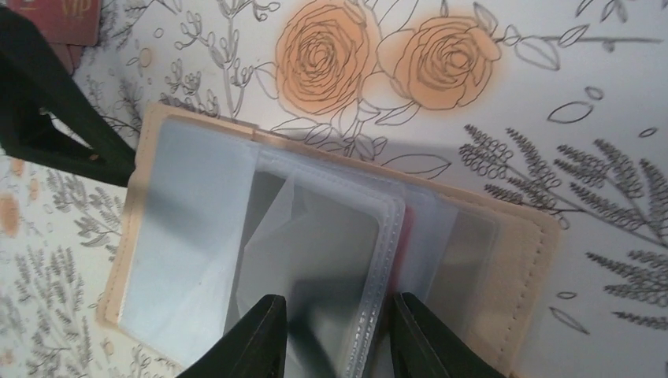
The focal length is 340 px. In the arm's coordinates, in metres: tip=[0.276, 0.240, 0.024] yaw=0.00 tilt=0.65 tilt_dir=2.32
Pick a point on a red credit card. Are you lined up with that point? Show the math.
Red credit card: pixel (65, 19)
Spot straight below the gripper: (342, 312)
Error right in the picture ≈ -0.175 m
Error up in the picture ≈ 0.134 m
Picture right, in the arm's axes = (cos(yaw), sin(yaw)) = (cos(0.00), sin(0.00)) = (1.000, 0.000)
Picture up, in the arm's axes = (-sin(yaw), cos(yaw)) = (0.000, 1.000)
Move = error right × picture right + error up × picture up = -0.175 × (1.000, 0.000) + 0.134 × (0.000, 1.000) = (-0.175, 0.134) m
Target = tip + move = (0.276, 0.240) + (-0.175, 0.134) = (0.101, 0.374) m
Distance to move = √((-0.175)² + 0.134²) = 0.220 m
Lined up (within 0.02 m)? 0.220 ≥ 0.02, so no
